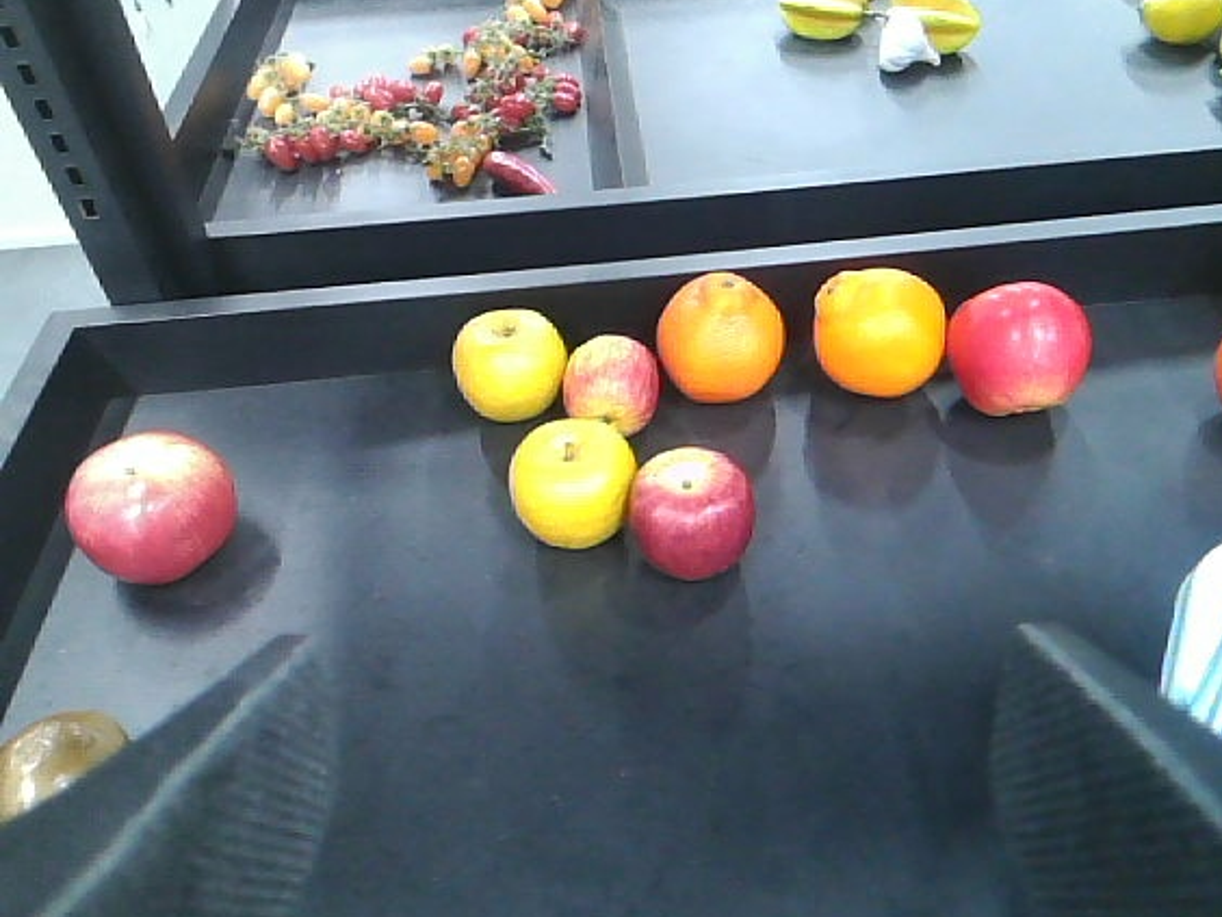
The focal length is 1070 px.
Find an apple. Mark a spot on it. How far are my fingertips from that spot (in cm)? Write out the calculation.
Where the fingertips would meet: at (669, 700), depth ≈ 12.0 cm
Apple: at (152, 499), depth ≈ 63.0 cm
Forward = object depth - fingertip depth = 63.0 - 12.0 = 51.0 cm
Right of the fingertips ≈ -30.0 cm
Down from the fingertips ≈ 0.9 cm
Total distance = √(forward² + right² + down²) = √(51.0² + (-30.0)² + 0.9²) = 59.2 cm
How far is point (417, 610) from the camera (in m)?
0.652
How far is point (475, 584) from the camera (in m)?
0.665
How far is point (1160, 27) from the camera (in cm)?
114.8
